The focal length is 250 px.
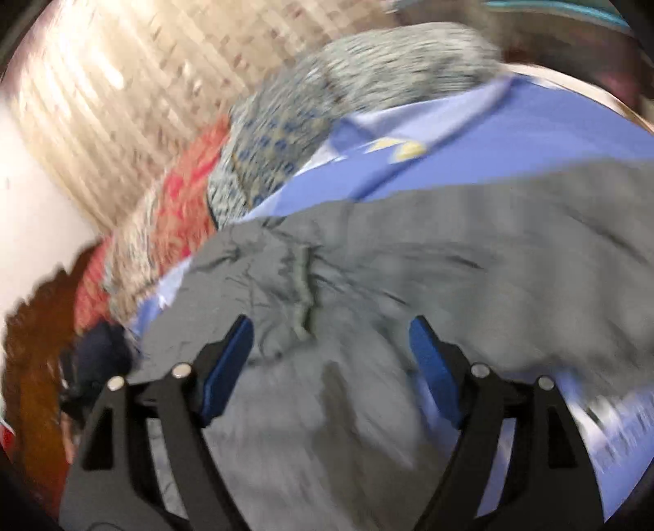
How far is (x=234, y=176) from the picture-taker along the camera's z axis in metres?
0.414

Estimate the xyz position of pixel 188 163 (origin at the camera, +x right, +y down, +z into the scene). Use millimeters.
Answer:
(-371, -252, 553)

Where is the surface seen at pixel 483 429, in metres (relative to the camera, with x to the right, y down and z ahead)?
(0.042, 0.046, 0.047)

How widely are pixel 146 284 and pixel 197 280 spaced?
14.29 inches

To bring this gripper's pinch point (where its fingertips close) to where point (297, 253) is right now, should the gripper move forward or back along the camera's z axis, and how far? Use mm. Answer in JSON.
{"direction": "forward", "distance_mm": 90}

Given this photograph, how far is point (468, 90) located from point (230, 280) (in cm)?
44.7

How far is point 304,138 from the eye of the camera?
381 mm

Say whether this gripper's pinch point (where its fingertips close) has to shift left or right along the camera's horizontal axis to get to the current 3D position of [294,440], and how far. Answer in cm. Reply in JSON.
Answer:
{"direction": "left", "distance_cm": 2.6}

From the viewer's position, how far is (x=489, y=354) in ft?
0.430

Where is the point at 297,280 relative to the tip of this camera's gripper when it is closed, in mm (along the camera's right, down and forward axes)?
(-27, -19, 78)

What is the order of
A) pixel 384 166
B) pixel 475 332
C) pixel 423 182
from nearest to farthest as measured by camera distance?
1. pixel 475 332
2. pixel 423 182
3. pixel 384 166

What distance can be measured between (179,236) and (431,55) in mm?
614

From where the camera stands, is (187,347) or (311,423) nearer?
(311,423)

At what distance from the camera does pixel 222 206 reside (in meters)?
0.433

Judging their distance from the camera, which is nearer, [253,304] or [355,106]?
[253,304]

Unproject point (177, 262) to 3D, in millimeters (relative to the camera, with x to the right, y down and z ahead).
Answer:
(-336, 7, 484)

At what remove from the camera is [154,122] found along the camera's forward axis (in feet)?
2.816

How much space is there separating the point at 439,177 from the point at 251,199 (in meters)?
0.303

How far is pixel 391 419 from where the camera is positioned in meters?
0.124

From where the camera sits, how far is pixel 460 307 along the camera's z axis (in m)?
0.163

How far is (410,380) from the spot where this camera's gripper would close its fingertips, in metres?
0.061

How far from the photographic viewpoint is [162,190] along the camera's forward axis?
1.817 ft

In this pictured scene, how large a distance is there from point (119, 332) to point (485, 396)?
0.782 meters

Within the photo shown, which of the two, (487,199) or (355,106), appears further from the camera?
(355,106)

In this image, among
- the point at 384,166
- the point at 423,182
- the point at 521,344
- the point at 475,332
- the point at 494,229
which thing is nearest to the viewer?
the point at 521,344

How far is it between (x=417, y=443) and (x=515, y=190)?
8.74 inches

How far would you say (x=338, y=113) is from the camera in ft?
1.193
